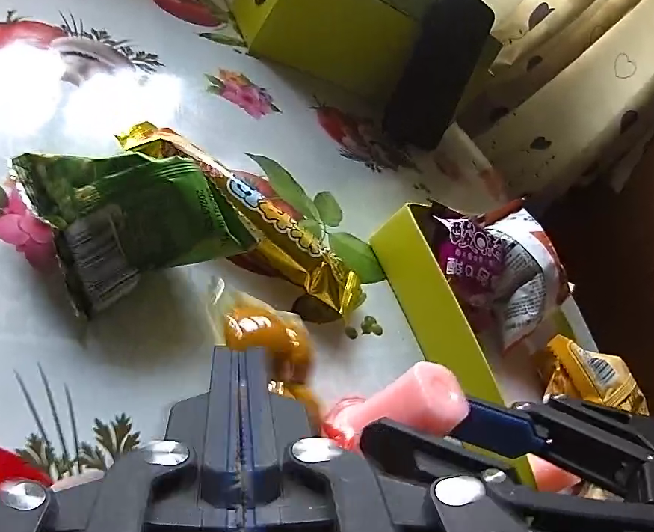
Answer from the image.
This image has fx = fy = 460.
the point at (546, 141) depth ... 34.6 in
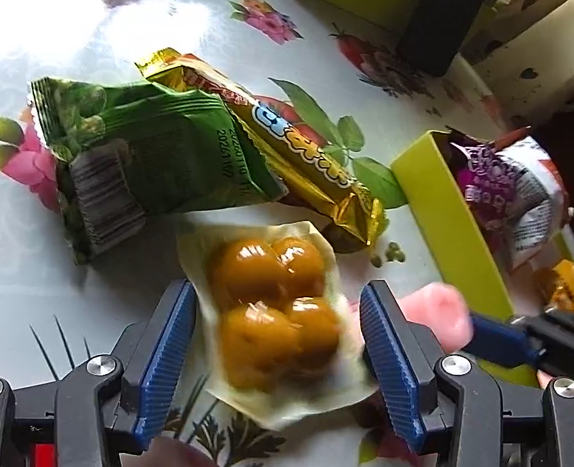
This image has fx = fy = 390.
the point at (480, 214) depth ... 8.4 in
